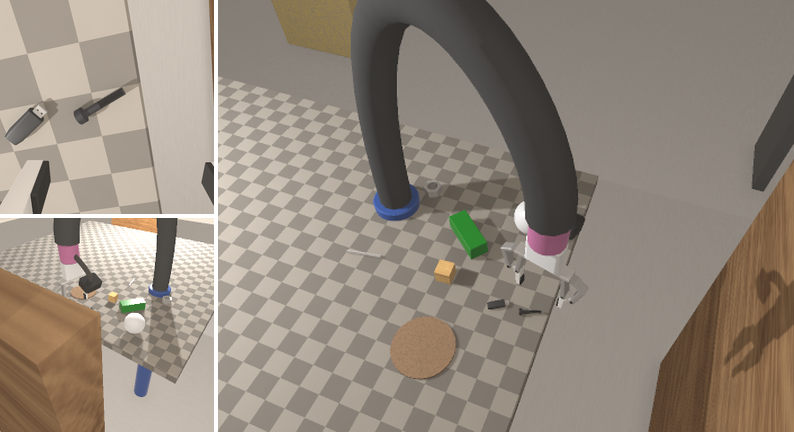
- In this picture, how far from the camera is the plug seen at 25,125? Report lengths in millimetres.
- About 176 mm.
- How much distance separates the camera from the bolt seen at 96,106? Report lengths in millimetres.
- About 170 mm.
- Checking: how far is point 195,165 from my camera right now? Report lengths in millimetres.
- About 1121 mm.
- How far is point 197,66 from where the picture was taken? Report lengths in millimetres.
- About 946 mm.
